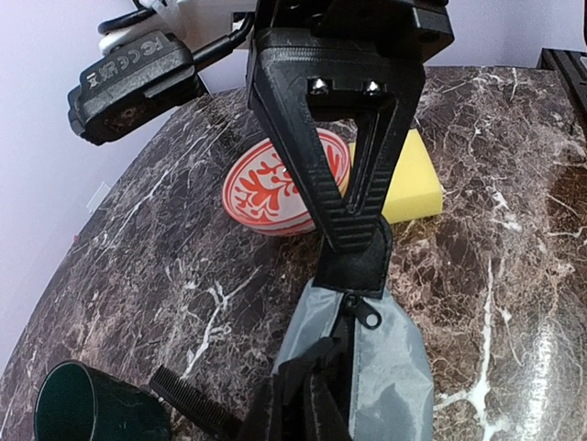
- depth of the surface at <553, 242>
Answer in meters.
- That's 0.184m.
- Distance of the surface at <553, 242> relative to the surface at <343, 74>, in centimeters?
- Around 21.7cm, point to point.
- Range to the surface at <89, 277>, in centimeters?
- It's 38.2cm away.
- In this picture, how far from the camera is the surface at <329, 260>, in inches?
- I'd say 5.1in.
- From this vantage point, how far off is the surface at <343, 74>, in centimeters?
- About 10.1cm from the camera.
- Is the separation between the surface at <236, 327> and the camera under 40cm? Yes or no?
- Yes.
